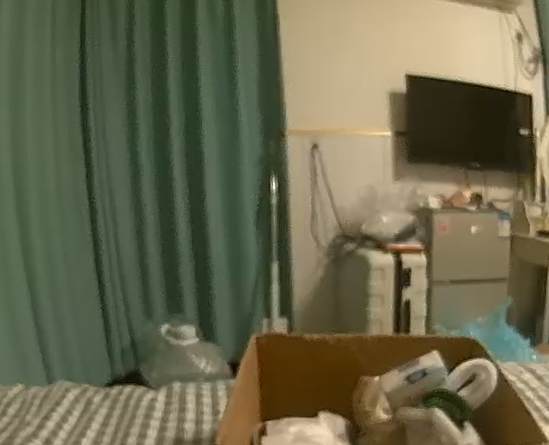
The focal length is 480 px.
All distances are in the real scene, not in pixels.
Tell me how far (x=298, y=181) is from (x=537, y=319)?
4.287 ft

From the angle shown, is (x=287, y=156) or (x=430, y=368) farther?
(x=287, y=156)

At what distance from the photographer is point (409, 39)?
7.274ft

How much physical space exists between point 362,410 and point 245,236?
1903mm

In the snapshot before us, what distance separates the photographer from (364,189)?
2.233 metres

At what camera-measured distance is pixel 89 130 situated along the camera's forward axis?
2.053 metres

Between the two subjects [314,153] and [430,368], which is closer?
[430,368]

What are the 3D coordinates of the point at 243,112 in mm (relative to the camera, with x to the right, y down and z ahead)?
(-142, -521, 2224)

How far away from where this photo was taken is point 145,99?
216.5cm

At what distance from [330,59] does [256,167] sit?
64.0 centimetres

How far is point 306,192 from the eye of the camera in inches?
87.72

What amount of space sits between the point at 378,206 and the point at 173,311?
42.29 inches

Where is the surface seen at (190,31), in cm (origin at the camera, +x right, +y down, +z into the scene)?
(-38.5, -94.6, 218.2)

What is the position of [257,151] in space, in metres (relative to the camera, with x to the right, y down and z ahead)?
(-0.080, -0.342, 2.263)

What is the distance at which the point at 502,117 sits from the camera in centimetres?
221.1

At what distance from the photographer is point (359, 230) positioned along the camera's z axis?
7.177 ft

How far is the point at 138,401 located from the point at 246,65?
1949mm

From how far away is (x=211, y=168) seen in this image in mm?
2214

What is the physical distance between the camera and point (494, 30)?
7.412ft

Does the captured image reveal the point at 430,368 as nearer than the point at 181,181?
Yes

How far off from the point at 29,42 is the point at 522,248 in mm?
2264
